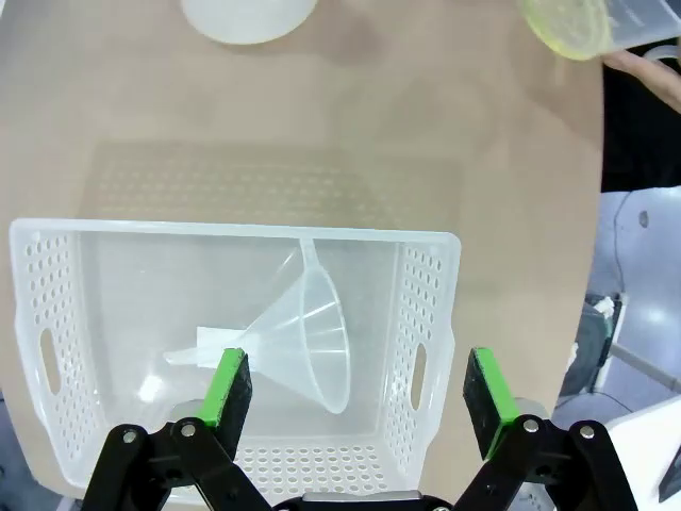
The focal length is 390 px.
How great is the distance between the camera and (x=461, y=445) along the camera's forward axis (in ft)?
1.16

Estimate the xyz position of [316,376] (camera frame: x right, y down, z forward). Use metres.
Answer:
(-0.022, 0.095, 0.309)

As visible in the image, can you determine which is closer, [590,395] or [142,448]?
[142,448]

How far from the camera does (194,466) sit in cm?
7.8

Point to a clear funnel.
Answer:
[314,339]

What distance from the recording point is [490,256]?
1.037 ft

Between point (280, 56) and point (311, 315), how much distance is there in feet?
0.66

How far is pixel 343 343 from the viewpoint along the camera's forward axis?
309mm

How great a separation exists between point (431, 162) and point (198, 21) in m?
0.21

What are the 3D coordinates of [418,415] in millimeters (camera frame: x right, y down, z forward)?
(55, 112, 261)

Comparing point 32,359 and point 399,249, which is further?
point 399,249

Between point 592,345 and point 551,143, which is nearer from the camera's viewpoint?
point 551,143

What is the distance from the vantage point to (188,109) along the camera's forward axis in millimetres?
253

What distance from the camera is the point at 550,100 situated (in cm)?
29.8

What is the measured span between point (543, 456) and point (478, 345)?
0.26m

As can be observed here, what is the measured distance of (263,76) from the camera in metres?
0.26

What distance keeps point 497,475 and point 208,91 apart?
0.28 metres

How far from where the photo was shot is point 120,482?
0.227 ft
